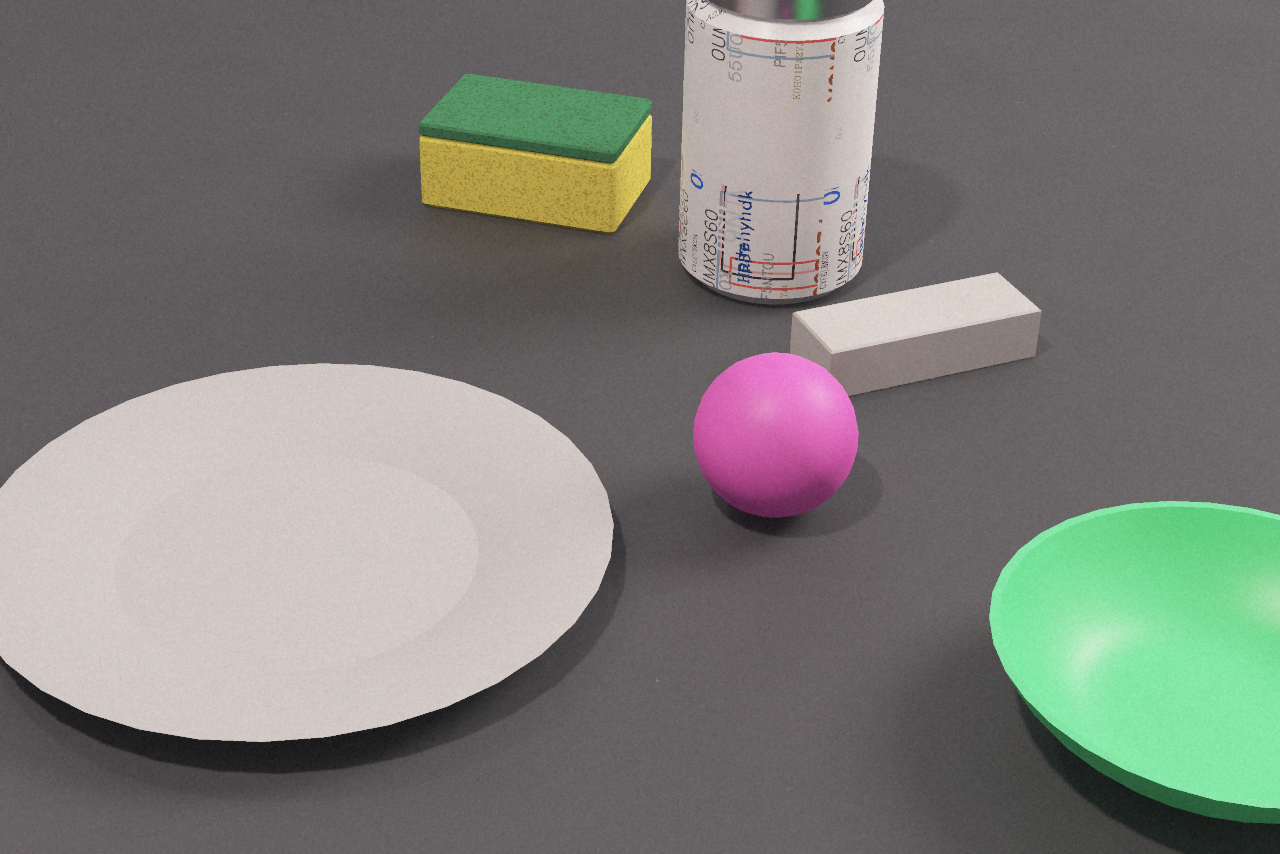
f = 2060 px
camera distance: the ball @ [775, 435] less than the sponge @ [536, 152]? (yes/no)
Yes.
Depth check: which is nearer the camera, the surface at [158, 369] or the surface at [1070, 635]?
The surface at [1070, 635].
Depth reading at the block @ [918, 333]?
784 mm.
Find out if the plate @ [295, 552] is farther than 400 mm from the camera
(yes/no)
Yes.
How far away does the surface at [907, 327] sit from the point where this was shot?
788 mm.
